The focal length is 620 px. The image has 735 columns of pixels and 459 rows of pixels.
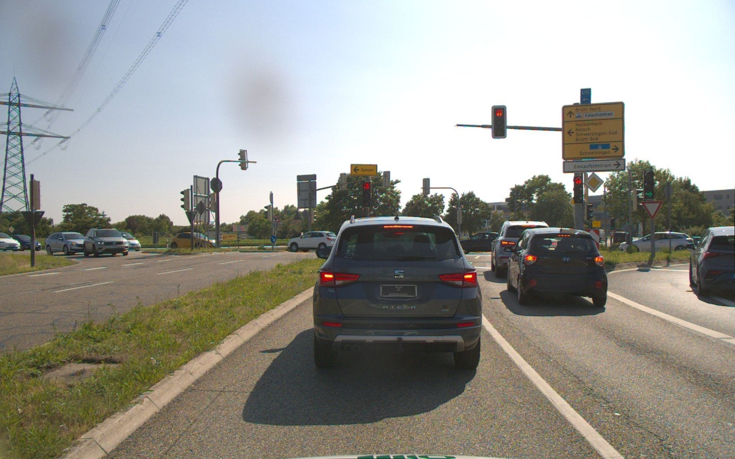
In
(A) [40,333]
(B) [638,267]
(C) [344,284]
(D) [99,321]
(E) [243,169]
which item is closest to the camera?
(C) [344,284]

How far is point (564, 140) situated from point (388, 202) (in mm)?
45414

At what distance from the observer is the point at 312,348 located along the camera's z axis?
768 cm

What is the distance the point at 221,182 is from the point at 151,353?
34009 millimetres

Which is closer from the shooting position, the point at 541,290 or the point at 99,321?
the point at 99,321

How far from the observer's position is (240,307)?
10085 mm

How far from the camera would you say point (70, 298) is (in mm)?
12578

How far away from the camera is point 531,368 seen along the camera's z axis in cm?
670

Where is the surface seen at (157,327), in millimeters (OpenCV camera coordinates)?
(-2765, 1243, 7896)

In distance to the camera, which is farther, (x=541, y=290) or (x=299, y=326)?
(x=541, y=290)

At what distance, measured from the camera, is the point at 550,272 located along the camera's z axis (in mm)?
11939

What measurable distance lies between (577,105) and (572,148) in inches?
69.0

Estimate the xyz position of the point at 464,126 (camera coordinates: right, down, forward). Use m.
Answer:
(4.07, -4.24, 27.57)

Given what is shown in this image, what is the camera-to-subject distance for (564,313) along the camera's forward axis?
10.8 m

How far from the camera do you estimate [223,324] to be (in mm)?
8170

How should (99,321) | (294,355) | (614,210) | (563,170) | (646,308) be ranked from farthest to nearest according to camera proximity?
1. (614,210)
2. (563,170)
3. (646,308)
4. (99,321)
5. (294,355)

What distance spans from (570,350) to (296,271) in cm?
1109

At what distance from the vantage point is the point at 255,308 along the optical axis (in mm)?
9979

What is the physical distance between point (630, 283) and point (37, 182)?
2239 centimetres

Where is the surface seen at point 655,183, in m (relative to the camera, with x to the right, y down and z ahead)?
(31.92, -4.54, 70.09)

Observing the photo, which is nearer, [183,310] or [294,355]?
[294,355]

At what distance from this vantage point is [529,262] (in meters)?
12.0

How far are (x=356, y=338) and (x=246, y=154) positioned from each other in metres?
38.2
